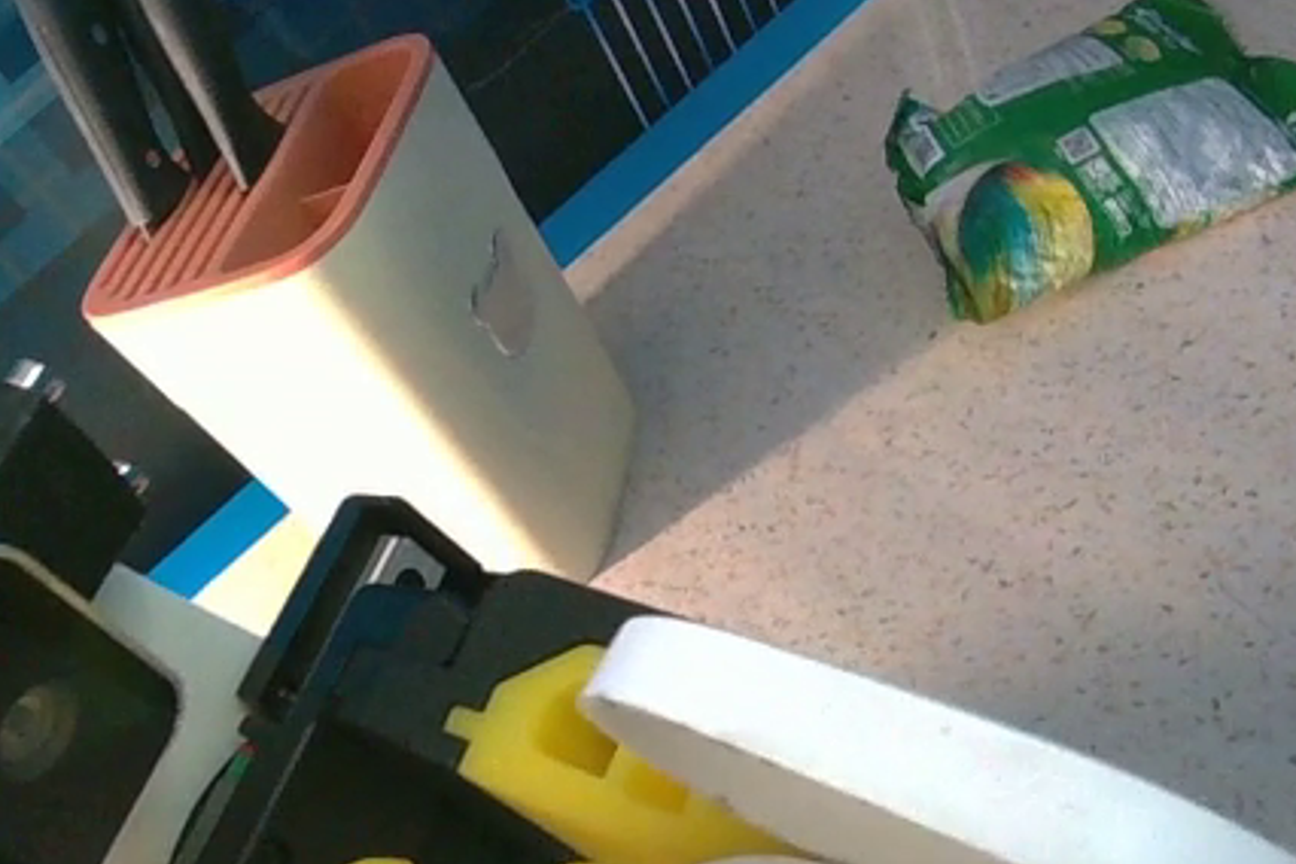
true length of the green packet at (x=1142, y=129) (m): 0.16
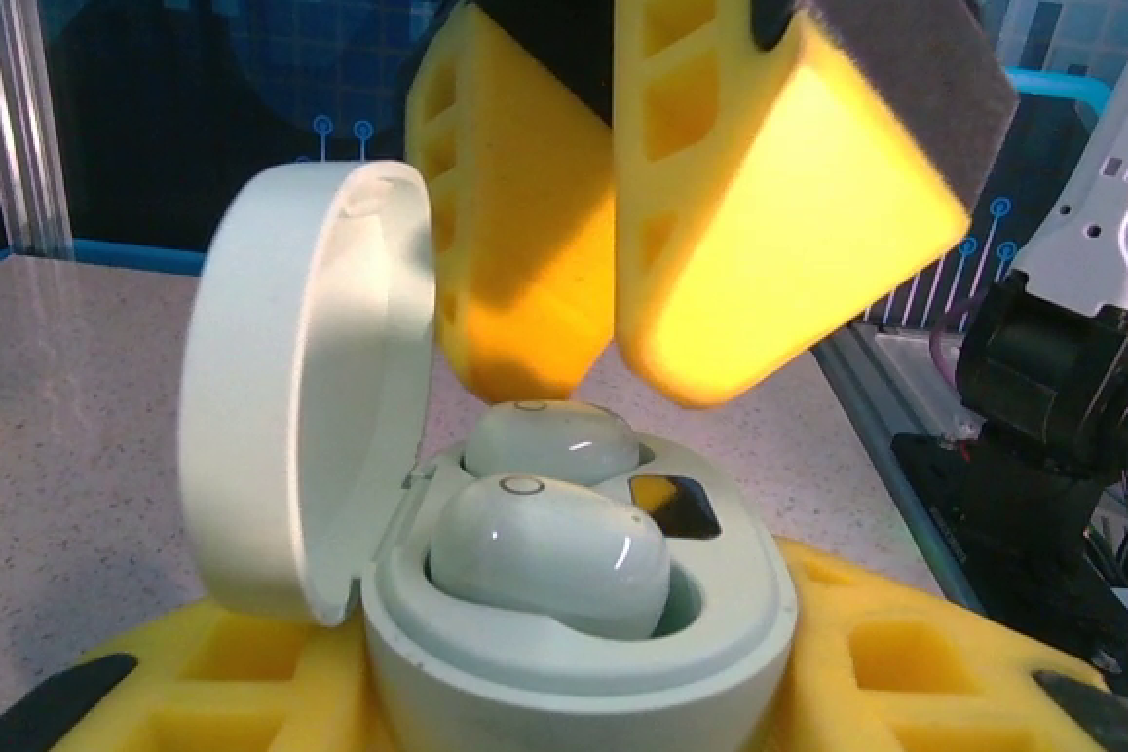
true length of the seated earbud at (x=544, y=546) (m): 0.02
